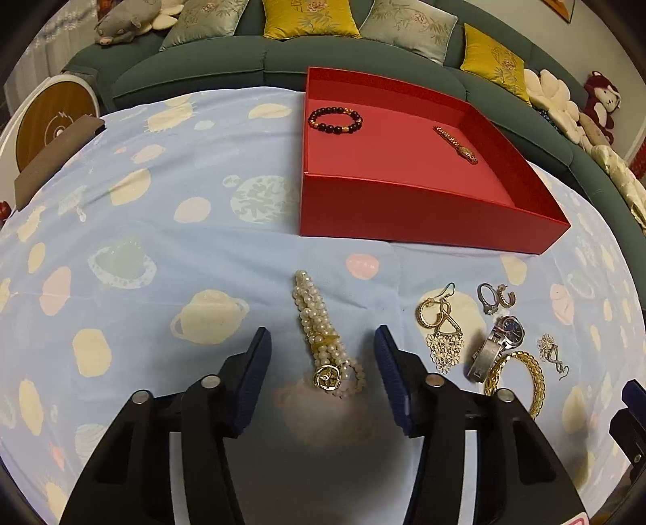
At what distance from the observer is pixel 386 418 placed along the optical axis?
10.9 centimetres

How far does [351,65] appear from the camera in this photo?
594mm

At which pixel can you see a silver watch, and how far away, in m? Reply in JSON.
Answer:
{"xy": [501, 339], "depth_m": 0.117}

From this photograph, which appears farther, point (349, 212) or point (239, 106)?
point (239, 106)

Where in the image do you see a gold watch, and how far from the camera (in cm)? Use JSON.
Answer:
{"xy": [456, 144], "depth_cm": 25.7}

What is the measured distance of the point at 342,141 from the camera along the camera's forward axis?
222 mm

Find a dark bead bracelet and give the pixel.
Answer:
[334, 120]

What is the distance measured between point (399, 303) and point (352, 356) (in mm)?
43

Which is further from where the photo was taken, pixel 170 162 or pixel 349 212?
pixel 170 162

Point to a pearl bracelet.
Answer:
(323, 335)

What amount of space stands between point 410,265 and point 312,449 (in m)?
0.12

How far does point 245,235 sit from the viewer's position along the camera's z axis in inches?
6.12

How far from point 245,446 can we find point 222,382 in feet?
0.16

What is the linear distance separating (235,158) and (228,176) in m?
0.03

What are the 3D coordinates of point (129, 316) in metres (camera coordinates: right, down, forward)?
(-0.118, 0.027, 0.116)

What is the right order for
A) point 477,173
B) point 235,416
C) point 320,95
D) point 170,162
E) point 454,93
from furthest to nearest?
point 454,93, point 320,95, point 477,173, point 170,162, point 235,416

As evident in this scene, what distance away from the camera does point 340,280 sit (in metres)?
0.14

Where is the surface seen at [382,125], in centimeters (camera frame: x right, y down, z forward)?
(6.9, -17.2, 25.4)

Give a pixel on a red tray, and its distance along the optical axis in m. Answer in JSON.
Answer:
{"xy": [424, 210], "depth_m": 0.135}

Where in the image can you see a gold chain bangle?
[521,373]

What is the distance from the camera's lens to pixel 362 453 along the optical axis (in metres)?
0.10

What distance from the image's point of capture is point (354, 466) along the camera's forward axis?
9.4cm

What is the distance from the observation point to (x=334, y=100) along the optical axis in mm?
273
